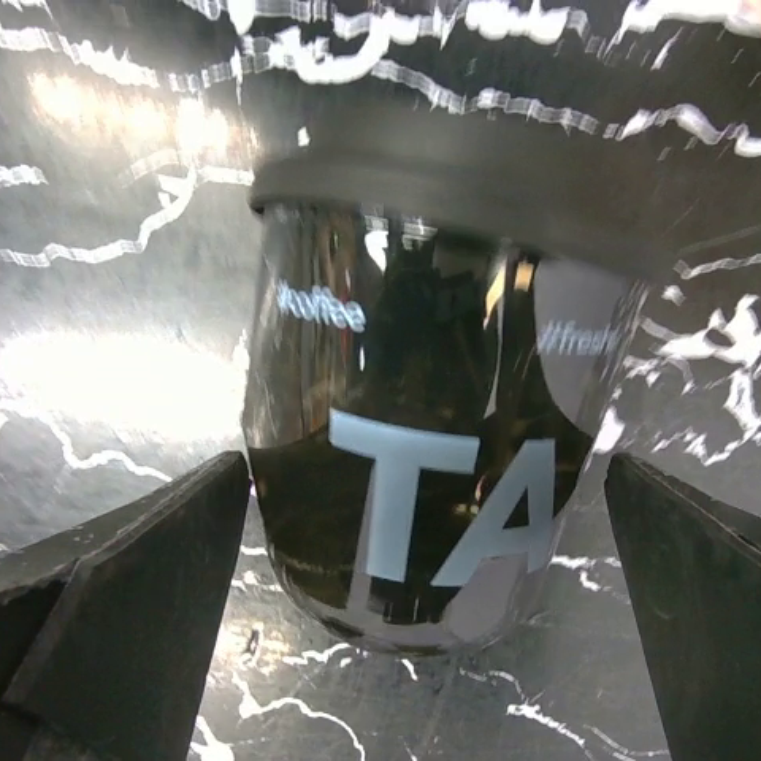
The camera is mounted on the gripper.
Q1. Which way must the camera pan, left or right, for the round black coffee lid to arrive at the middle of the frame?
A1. right

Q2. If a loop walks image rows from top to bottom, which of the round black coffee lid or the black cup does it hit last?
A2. the black cup

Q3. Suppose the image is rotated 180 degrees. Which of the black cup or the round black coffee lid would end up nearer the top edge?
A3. the black cup

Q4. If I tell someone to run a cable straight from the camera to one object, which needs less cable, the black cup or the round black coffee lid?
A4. the black cup

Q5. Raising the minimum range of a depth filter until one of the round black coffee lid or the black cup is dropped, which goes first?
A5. the black cup

